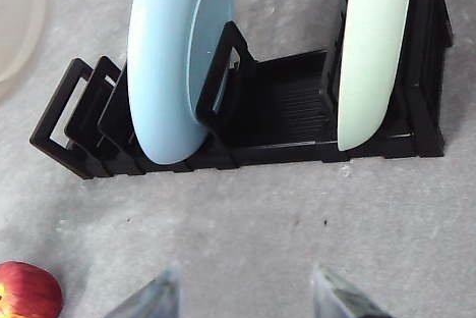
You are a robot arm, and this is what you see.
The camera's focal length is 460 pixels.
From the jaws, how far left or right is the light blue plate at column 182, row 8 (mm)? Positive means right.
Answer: -43
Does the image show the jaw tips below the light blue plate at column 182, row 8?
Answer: yes
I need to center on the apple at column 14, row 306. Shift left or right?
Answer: left
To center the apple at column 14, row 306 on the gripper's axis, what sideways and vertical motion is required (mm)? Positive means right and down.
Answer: [-204, 168]
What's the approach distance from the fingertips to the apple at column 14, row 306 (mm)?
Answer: 225
